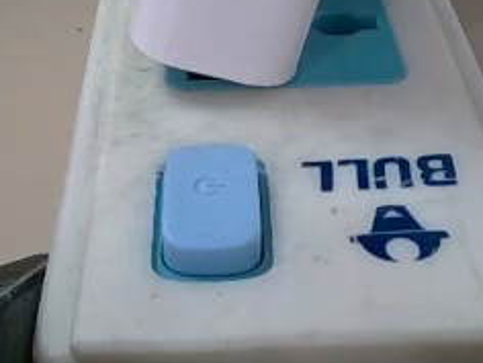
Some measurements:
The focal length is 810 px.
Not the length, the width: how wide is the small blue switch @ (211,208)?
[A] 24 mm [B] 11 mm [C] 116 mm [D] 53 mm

B

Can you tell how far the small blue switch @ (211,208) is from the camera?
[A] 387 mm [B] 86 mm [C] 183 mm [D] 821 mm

B

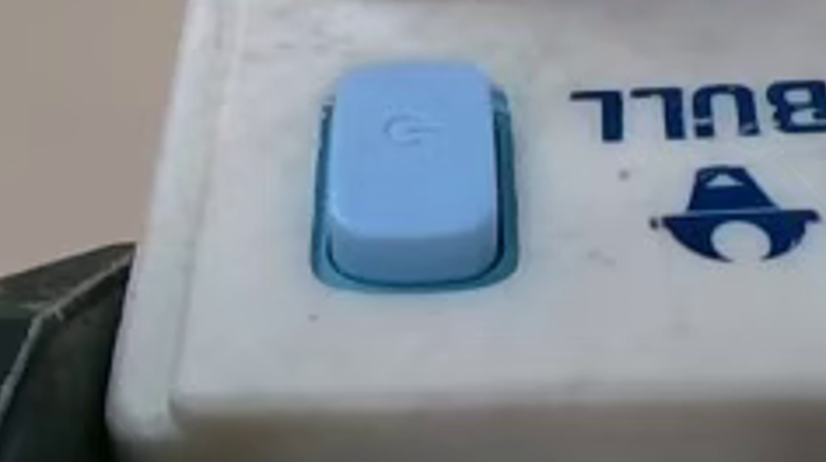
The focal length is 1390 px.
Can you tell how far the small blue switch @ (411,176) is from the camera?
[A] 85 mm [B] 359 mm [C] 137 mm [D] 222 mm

A

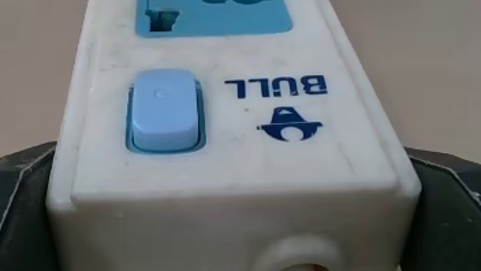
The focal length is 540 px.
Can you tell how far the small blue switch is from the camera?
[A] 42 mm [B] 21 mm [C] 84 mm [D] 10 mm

C

